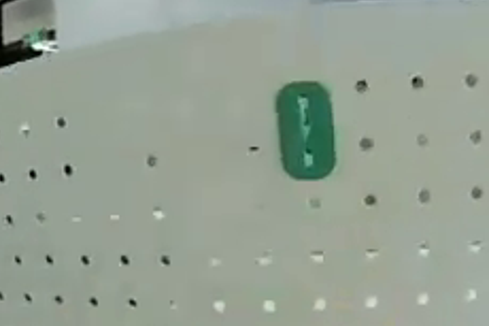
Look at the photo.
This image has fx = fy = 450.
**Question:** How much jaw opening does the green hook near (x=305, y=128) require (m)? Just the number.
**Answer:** 0.025

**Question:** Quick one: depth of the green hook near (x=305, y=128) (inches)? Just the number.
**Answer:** 7.9

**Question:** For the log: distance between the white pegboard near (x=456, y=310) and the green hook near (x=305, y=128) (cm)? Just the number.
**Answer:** 11.8

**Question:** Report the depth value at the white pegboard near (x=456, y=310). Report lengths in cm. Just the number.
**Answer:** 20.0

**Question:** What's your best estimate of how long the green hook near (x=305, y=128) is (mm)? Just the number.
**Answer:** 46

